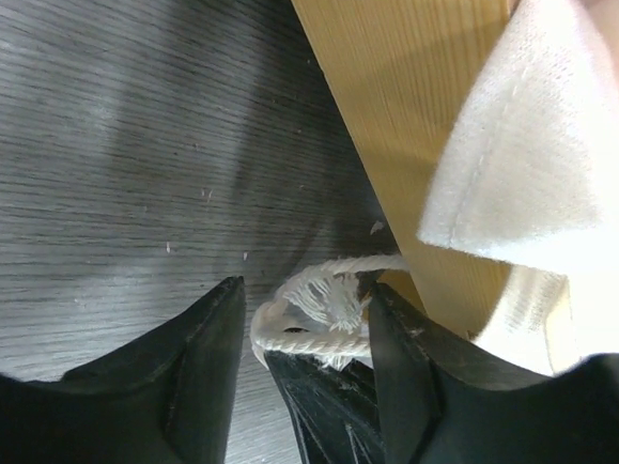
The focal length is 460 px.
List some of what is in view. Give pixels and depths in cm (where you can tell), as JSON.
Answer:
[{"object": "frayed white cord", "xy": [319, 308]}, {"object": "wooden frame rail", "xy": [404, 104], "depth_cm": 10.3}]

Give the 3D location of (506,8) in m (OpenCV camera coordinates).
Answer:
(0.030, -0.034, 0.070)

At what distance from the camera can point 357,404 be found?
0.150 metres

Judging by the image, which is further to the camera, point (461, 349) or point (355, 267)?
point (355, 267)

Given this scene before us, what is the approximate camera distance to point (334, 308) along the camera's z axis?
0.579 ft

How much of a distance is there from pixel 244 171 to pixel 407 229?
66 mm

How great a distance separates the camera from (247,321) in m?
0.197

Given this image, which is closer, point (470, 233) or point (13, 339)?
point (470, 233)

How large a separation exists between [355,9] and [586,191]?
0.056m

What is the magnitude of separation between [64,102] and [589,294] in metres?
0.135

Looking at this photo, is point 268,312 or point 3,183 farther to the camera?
point 268,312

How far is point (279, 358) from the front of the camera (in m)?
0.157

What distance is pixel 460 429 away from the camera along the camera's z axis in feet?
0.187

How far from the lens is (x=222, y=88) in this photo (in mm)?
153

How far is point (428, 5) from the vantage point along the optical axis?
0.079m

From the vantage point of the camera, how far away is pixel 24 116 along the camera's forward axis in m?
0.117

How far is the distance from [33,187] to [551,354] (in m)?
0.136

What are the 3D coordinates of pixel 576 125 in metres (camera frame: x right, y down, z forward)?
(0.038, -0.015, 0.065)
